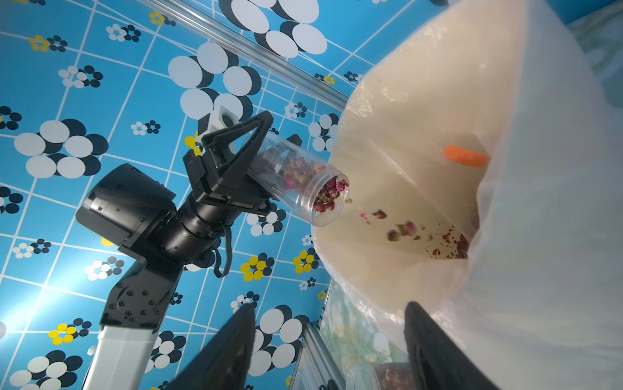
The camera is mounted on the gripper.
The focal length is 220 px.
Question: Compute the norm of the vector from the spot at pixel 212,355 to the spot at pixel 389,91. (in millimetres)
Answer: 269

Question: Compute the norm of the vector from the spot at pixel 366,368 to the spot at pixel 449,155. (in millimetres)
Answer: 316

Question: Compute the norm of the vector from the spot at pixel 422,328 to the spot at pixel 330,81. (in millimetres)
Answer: 731

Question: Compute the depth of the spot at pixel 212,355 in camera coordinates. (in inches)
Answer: 2.5

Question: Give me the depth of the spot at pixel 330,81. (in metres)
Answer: 0.704

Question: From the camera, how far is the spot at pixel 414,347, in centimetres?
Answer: 8.3

